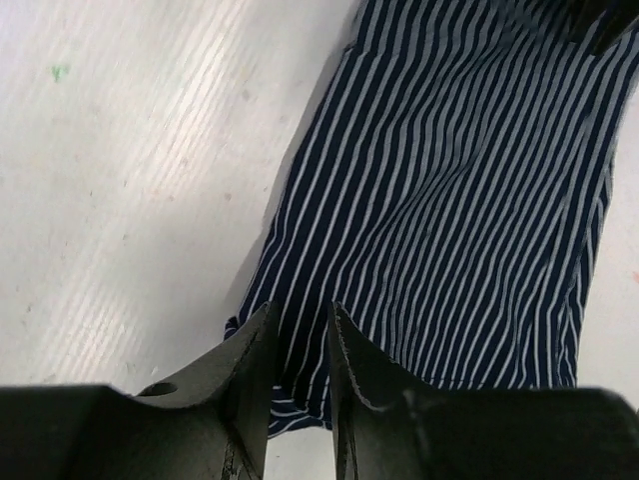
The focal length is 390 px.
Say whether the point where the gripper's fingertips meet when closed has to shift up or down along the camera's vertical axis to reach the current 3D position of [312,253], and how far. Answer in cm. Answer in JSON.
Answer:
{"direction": "up", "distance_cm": 2.0}

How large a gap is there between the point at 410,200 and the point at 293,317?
0.254 feet

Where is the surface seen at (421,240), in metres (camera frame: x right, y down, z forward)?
(0.047, -0.001, 0.191)

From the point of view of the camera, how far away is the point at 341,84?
169mm

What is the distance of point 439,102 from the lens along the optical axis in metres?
0.184

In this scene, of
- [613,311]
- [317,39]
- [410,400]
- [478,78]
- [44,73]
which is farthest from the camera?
[613,311]

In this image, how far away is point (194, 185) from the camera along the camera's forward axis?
0.159 meters

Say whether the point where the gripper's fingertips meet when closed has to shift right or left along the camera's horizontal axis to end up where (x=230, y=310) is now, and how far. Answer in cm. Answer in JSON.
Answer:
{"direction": "left", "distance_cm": 3.4}

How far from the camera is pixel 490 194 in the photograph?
0.651 feet

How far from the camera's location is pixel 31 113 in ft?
0.459

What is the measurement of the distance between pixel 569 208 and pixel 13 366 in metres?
0.268

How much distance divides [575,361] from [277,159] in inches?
8.16

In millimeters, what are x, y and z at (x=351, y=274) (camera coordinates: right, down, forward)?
(12, 14, 181)

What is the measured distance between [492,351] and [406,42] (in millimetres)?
160

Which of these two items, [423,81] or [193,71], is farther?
[423,81]

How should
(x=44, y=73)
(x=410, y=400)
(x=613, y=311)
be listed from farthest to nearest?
(x=613, y=311)
(x=44, y=73)
(x=410, y=400)

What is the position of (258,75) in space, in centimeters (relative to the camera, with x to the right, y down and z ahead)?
(-2.8, -7.0, 16.2)

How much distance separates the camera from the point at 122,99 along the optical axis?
14.8 cm

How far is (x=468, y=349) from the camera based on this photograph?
20.4 centimetres

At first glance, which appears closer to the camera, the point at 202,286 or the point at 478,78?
the point at 202,286

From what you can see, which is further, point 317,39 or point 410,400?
point 317,39

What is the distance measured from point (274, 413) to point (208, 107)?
5.29 inches

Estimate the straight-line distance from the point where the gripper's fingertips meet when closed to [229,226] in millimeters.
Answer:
49

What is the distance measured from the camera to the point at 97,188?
0.149 m

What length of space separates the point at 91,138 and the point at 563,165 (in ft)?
0.739

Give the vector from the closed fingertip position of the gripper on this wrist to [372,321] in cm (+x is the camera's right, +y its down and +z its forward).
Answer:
(3.1, 1.3, 3.9)

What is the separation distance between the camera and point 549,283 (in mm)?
213
